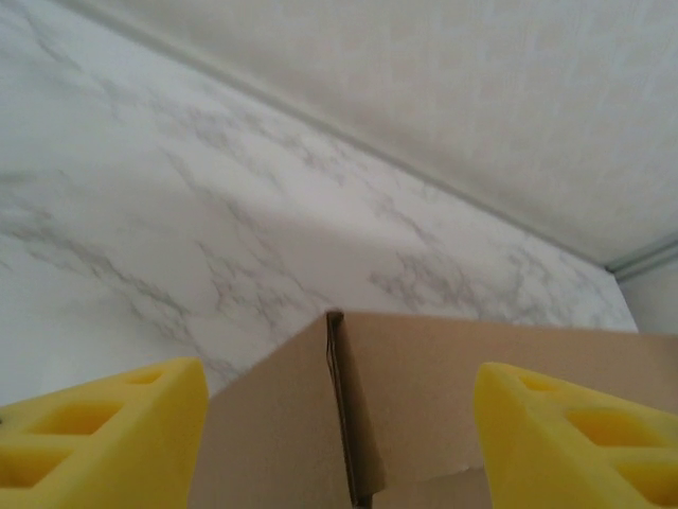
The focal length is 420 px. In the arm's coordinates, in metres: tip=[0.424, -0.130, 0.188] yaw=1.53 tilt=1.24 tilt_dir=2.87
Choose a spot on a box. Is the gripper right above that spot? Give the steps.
Box: pixel (354, 418)
Spot straight below the gripper: (154, 480)
Offset right in the image ≈ 0.014 m
Offset up in the image ≈ -0.002 m
Image right, in the arm's axes = (cos(yaw), sin(yaw)) = (cos(1.53), sin(1.53)) = (0.041, 0.999)
Image up, in the arm's axes = (-sin(yaw), cos(yaw)) = (-0.999, 0.041)
Move = offset right · image right + offset up · image up = 0.014 · (0.041, 0.999) + (-0.002) · (-0.999, 0.041) = (0.003, 0.014) m
New position = tip + move = (0.424, -0.130) + (0.003, 0.014) = (0.427, -0.116) m
Length of the move = √(0.003² + 0.014²) = 0.014 m
Lined up (within 0.02 m)? 0.014 < 0.02, so yes
